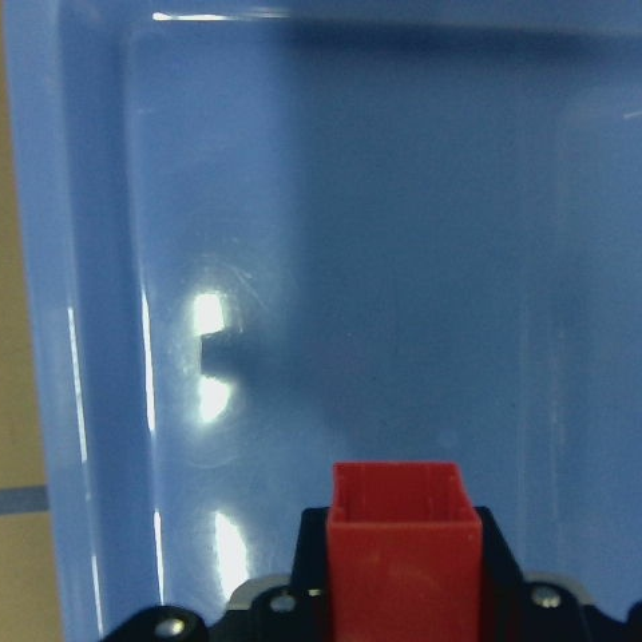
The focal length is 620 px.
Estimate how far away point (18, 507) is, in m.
0.22
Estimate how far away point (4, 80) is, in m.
0.19
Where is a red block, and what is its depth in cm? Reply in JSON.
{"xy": [404, 531], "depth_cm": 13.2}
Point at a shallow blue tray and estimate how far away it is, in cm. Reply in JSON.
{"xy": [464, 233], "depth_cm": 21.9}
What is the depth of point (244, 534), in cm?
22.8
